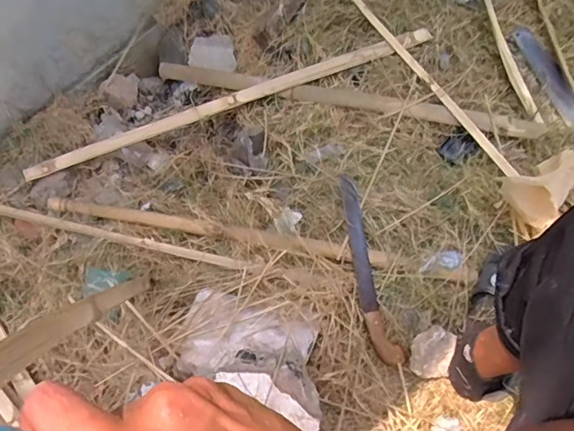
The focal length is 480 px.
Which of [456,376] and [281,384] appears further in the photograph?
[456,376]

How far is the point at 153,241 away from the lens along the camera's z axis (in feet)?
2.793

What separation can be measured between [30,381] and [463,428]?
2.177 ft

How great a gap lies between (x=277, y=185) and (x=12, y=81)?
532mm

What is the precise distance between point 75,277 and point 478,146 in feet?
2.423

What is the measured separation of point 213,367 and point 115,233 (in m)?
0.302

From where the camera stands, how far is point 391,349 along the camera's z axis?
0.774m

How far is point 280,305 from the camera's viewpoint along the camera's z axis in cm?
74.2

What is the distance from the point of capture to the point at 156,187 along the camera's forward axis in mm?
928

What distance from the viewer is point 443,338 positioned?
753mm

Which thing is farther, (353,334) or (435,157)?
(435,157)

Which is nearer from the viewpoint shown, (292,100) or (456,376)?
(456,376)

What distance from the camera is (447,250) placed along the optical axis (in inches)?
32.16

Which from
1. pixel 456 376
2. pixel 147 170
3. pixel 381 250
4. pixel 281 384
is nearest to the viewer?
pixel 281 384

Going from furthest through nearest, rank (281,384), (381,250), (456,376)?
(381,250)
(456,376)
(281,384)

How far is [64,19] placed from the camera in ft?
2.969

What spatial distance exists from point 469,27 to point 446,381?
0.711 metres

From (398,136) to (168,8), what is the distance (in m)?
0.557

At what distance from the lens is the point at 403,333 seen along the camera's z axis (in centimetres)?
78.7

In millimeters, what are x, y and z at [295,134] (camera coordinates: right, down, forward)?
(16, -152, 896)

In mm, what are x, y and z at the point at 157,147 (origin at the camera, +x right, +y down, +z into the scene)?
(-258, -135, 959)

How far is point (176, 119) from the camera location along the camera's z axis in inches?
37.13

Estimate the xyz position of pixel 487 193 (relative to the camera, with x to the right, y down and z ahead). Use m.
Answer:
(0.355, -0.039, 0.851)
